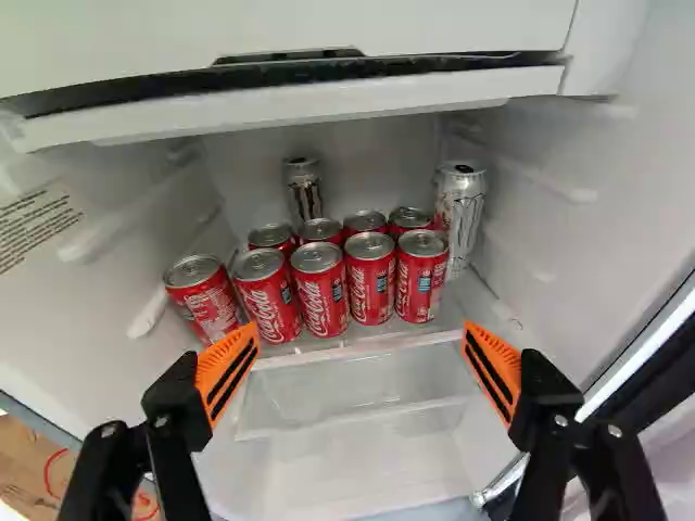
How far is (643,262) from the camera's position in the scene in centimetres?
17.5

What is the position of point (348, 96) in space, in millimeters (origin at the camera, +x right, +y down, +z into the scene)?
(-6, -106, 156)

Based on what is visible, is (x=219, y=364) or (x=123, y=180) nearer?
(x=219, y=364)

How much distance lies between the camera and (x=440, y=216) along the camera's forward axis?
32.6 centimetres

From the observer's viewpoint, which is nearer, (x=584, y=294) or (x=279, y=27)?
(x=279, y=27)

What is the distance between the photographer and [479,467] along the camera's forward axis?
1.505 feet

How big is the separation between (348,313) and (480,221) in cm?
22.3

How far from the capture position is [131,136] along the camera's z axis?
168 mm

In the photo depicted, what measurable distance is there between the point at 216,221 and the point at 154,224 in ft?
0.476

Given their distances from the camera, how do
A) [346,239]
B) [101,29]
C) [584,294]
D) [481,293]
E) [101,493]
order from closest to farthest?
1. [101,493]
2. [101,29]
3. [584,294]
4. [346,239]
5. [481,293]

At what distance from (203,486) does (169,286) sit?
250 millimetres

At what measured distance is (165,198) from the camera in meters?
0.290

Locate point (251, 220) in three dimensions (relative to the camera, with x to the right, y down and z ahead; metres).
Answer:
(-0.193, -0.091, 0.466)

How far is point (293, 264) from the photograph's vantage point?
25.9 centimetres

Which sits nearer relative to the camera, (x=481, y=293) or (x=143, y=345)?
(x=143, y=345)

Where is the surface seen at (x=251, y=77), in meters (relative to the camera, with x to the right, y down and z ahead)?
(-0.062, -0.112, 0.149)

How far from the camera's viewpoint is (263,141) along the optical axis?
0.404 meters

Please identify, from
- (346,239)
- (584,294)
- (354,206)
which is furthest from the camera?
(354,206)

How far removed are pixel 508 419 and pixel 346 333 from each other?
0.679 feet

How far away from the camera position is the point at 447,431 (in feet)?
1.766

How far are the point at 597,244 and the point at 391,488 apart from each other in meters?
0.528

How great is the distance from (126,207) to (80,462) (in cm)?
22.5

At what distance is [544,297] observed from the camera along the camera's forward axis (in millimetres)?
269
